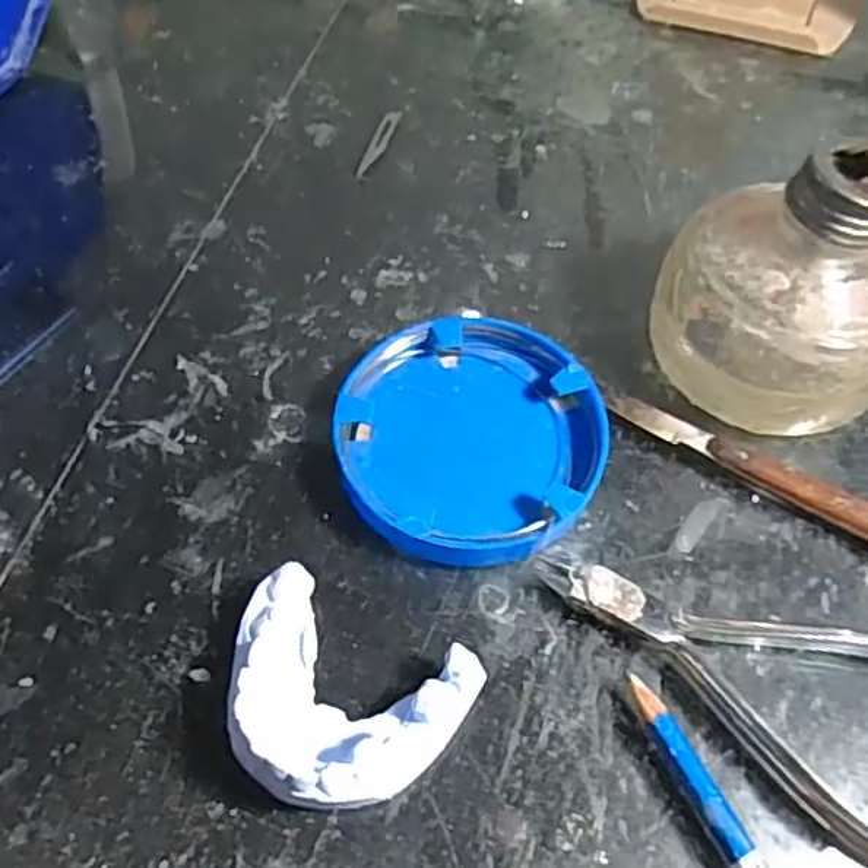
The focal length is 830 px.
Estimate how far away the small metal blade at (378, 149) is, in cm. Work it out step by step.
Endpoints: (395, 111), (360, 179)
Physical span: about 3.1 cm
Span in the image = sqrt((395 - 360)^2 + (179 - 111)^2) = 76 px
Depth = focal length * physical span / span in the image = 830 * 3.1 / 76 = 33.9 cm
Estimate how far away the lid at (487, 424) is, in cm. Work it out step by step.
Endpoints: (330, 439), (610, 439)
Physical span: about 8.4 cm
Span in the image = 610 - 330 = 280 px
Depth = focal length * physical span / span in the image = 830 * 8.4 / 280 = 24.9 cm
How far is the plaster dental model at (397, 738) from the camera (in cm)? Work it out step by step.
Endpoints: (240, 617), (460, 727)
Physical span: about 6.0 cm
Span in the image = sqrt((460 - 240)^2 + (727 - 617)^2) = 246 px
Depth = focal length * physical span / span in the image = 830 * 6.0 / 246 = 20.2 cm
